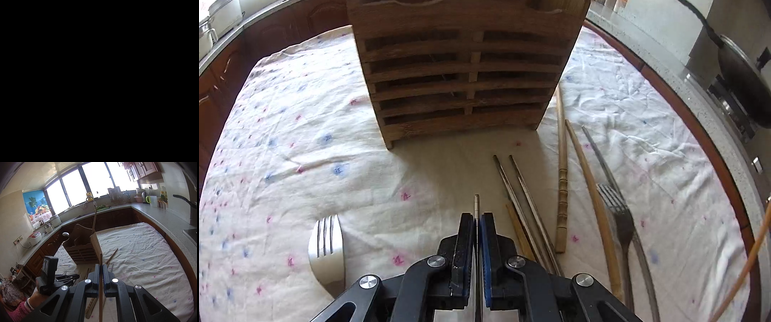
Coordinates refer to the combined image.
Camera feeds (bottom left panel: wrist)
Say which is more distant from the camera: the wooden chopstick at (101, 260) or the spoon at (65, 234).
the spoon
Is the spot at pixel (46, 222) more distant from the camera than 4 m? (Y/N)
N
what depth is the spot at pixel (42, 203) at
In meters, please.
1.50 m
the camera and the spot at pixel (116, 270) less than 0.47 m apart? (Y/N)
Y
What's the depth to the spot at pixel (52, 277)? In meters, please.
0.17 m
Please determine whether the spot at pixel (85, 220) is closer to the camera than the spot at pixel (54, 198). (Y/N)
Y
